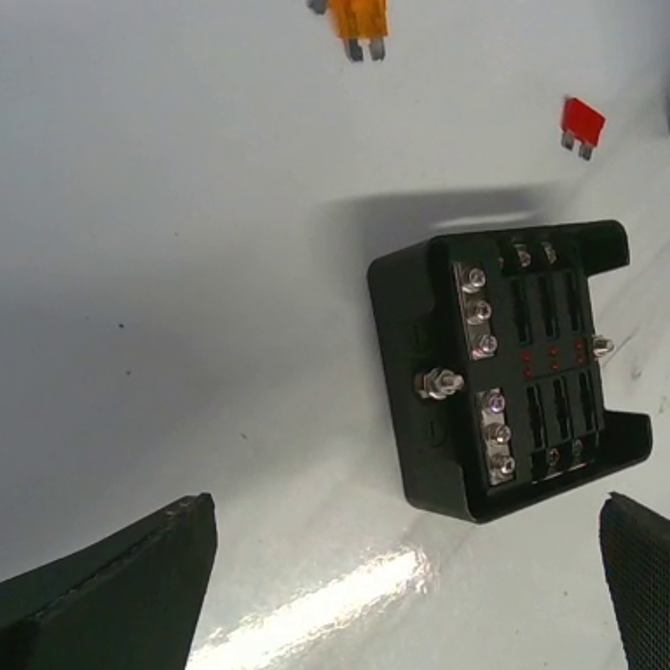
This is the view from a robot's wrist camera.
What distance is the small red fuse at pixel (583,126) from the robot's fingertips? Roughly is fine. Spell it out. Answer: eight inches
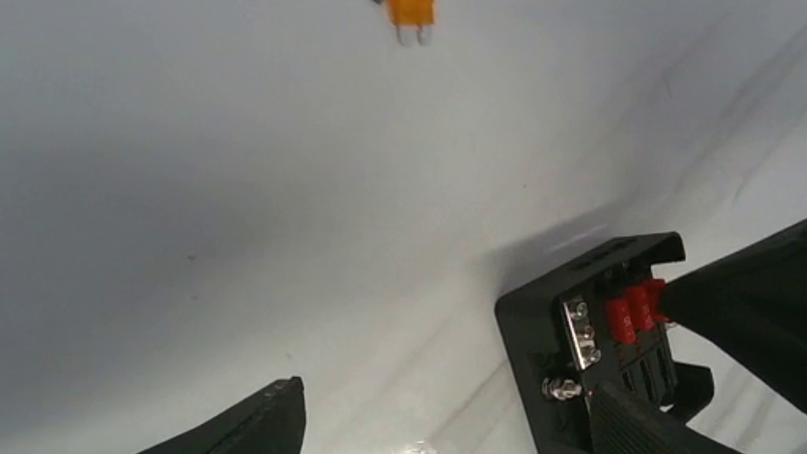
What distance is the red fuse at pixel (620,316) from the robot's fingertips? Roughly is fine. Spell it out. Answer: five inches
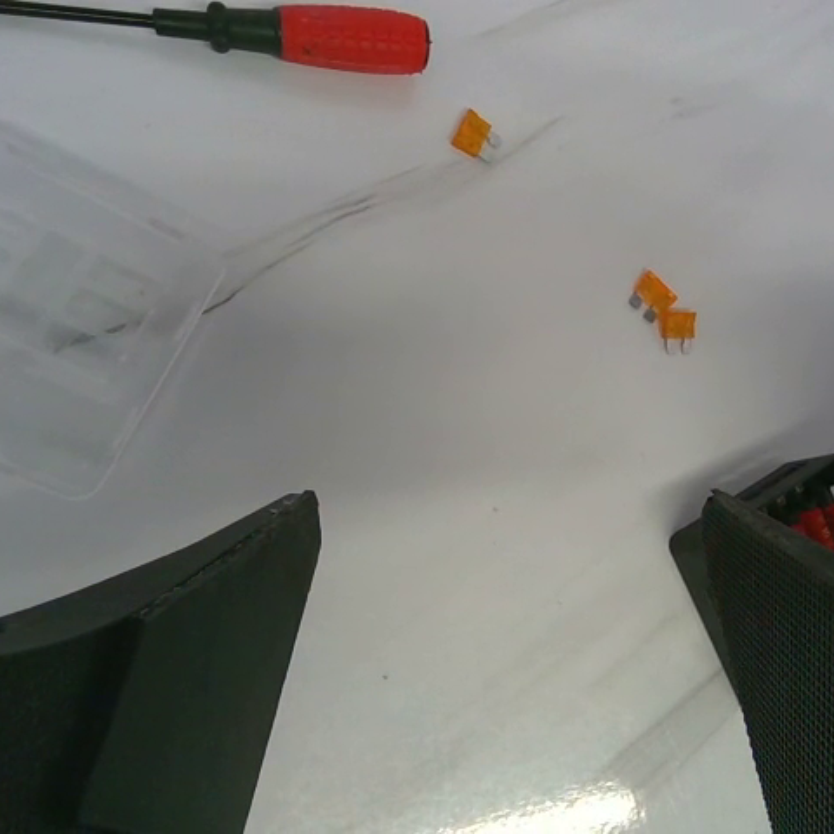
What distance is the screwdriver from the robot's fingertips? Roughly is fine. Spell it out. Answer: eight inches
